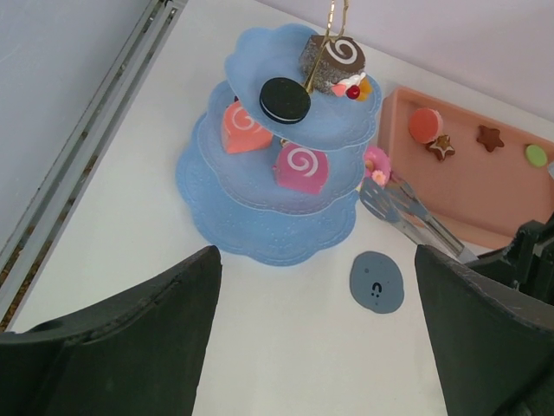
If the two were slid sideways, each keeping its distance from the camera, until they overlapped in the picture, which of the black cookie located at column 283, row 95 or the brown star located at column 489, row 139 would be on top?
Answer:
the black cookie
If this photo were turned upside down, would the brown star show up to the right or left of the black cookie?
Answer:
left
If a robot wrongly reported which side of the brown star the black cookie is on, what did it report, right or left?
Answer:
right
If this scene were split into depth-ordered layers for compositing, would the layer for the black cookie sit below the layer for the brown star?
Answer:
no
